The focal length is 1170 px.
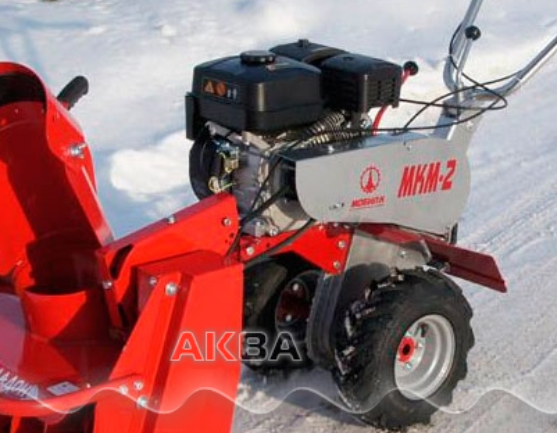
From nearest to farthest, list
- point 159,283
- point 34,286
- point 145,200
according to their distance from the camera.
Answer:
point 159,283
point 34,286
point 145,200

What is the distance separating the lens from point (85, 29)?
770 cm

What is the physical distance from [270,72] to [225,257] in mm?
581

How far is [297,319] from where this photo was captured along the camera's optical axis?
13.5ft

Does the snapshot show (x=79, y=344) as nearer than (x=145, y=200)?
Yes

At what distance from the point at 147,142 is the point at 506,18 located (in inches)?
152

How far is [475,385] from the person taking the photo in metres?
4.11

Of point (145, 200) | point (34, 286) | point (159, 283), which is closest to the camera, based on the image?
point (159, 283)

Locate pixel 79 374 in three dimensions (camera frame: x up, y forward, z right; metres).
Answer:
(-0.42, 3.12, -0.53)

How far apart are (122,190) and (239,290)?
249 cm

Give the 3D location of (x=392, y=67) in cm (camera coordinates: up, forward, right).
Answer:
(47, 370, 36)

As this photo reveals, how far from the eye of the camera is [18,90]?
336 centimetres

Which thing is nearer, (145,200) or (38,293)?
(38,293)

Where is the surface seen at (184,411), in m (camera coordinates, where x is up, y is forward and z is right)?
(-0.51, 3.08, -0.25)

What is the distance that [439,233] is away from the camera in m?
4.01

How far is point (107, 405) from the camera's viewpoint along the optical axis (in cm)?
295

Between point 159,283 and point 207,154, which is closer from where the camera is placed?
point 159,283

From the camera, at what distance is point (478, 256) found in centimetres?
401

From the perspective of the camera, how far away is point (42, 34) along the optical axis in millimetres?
7544

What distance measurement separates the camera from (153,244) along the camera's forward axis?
3161mm

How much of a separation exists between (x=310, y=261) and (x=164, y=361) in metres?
0.92

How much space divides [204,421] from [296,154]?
876 mm

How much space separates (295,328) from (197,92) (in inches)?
35.9
